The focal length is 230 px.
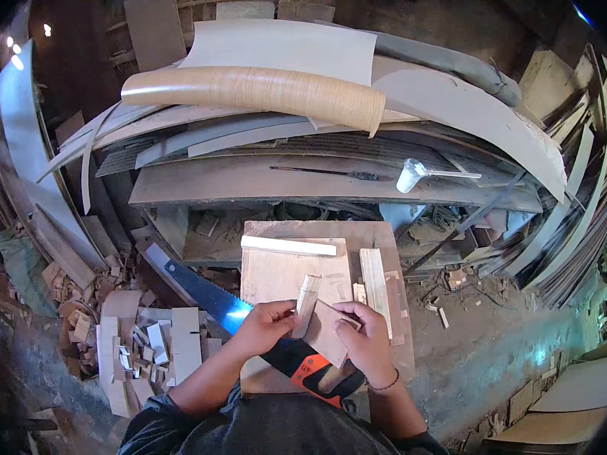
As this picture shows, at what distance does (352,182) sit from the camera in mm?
660

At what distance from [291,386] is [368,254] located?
0.35 m

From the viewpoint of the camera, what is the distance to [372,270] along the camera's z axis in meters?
0.53

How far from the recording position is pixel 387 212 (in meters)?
1.01

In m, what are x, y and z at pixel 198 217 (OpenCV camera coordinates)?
(-0.505, -0.050, 1.048)

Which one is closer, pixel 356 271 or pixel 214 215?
pixel 356 271

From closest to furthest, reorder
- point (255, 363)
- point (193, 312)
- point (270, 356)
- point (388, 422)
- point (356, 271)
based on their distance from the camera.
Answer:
point (388, 422)
point (255, 363)
point (270, 356)
point (356, 271)
point (193, 312)

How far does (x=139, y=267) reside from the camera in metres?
1.26

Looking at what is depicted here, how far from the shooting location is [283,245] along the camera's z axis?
537 mm

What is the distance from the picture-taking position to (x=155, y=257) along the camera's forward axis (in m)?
1.27

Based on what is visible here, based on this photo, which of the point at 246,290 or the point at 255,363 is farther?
the point at 246,290

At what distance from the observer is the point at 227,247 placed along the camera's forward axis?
3.347ft

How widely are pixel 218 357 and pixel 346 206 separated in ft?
2.73

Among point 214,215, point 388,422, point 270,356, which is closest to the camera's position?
point 388,422

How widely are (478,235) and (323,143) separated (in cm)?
110.0

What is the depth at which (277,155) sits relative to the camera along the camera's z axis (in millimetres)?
637

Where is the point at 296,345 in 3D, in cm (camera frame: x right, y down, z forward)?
(-1.4, 25.7, 46.2)

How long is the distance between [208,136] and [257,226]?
0.839ft

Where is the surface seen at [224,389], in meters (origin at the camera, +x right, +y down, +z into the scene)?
(-0.124, 0.253, 0.286)

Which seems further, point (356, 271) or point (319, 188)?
point (319, 188)

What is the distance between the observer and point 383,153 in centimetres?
69.7

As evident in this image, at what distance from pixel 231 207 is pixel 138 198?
55.4 cm

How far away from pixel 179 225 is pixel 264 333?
0.80m
